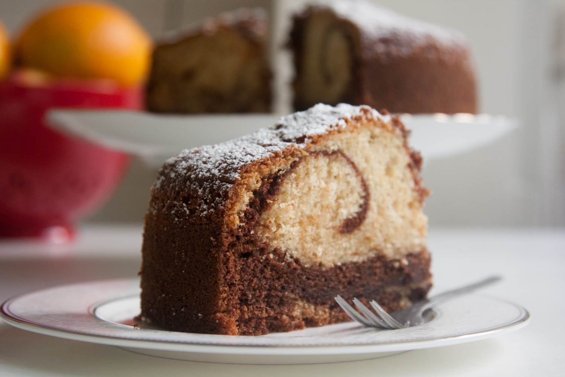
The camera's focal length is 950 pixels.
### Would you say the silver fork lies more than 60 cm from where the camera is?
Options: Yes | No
No

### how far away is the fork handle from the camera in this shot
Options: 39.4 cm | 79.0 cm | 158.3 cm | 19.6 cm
39.4 cm

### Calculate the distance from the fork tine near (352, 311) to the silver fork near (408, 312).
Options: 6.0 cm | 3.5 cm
3.5 cm

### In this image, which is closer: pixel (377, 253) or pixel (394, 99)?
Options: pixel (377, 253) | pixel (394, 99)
pixel (377, 253)

